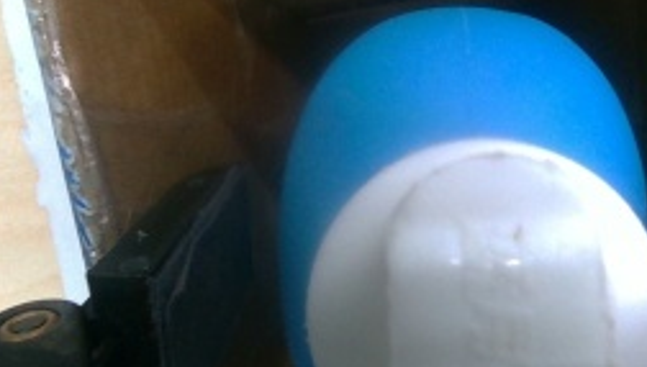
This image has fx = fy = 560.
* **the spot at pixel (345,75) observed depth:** 72mm
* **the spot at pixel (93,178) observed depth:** 84mm
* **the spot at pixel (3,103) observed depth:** 288mm
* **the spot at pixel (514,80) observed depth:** 65mm
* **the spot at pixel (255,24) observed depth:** 159mm
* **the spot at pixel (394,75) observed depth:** 66mm
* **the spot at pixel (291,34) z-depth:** 192mm
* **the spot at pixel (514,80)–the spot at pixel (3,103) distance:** 288mm
